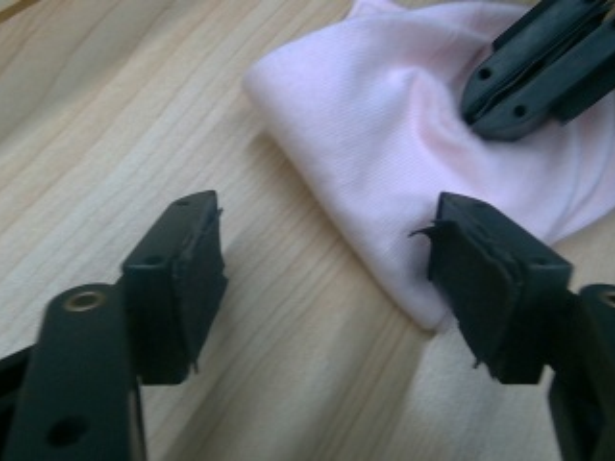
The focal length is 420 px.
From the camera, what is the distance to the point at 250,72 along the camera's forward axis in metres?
0.100

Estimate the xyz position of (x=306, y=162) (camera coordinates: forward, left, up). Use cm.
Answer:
(9.9, 0.0, 1.6)

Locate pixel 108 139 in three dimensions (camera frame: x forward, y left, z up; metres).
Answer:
(0.120, 0.058, 0.027)

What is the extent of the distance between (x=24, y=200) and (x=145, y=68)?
0.056m

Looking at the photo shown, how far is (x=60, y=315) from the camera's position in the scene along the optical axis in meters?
0.063

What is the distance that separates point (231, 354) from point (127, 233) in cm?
4.2

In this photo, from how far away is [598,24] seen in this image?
10.3 cm

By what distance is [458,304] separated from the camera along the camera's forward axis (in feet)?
0.273

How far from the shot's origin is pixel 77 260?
0.103 m

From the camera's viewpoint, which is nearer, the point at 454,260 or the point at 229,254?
the point at 454,260

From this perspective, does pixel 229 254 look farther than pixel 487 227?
Yes

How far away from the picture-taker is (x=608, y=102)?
0.371 feet

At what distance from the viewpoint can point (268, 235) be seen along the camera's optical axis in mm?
113

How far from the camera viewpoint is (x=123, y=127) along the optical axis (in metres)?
0.122

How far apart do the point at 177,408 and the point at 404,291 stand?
0.059 metres

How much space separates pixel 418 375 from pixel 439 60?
83mm

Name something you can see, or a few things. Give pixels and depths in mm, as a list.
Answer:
- cloth (371, 123): 101 mm

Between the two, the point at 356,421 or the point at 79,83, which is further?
the point at 79,83
